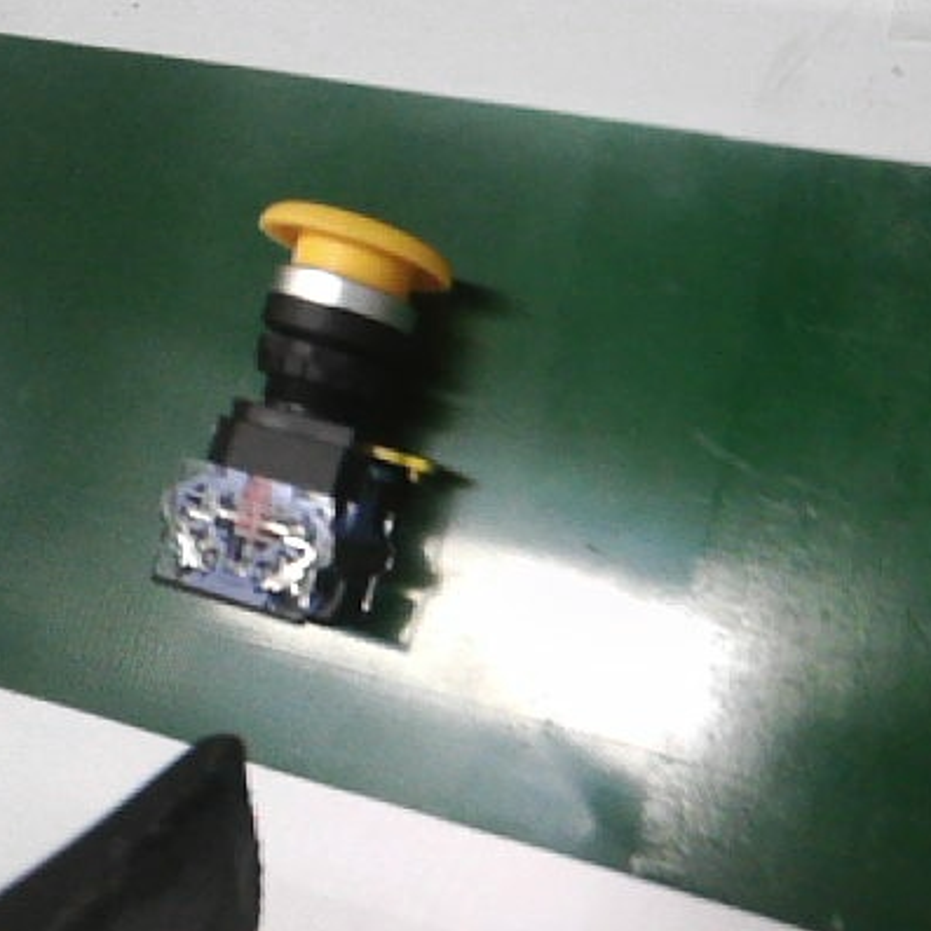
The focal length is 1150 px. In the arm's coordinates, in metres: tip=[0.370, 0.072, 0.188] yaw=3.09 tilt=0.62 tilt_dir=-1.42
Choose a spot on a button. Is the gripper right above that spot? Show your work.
Button: pixel (308, 416)
Spot straight below the gripper: (712, 797)
Offset right in the image: about -0.071 m
Offset up in the image: about 0.070 m
Image right, in the arm's axes = (cos(yaw), sin(yaw)) = (cos(3.09), sin(3.09)) = (-0.999, 0.052)
Image up, in the arm's axes = (-sin(yaw), cos(yaw)) = (-0.052, -0.999)
Move = offset right * image right + offset up * image up = -0.071 * (-0.999, 0.052) + 0.070 * (-0.052, -0.999) = (0.067, -0.074) m
New position = tip + move = (0.370, 0.072) + (0.067, -0.074) = (0.437, -0.002) m
Length of the move = sqrt(0.067^2 + (-0.074)^2) = 0.100 m
Lined up (within 0.02 m)? 0.100 >= 0.02, so no
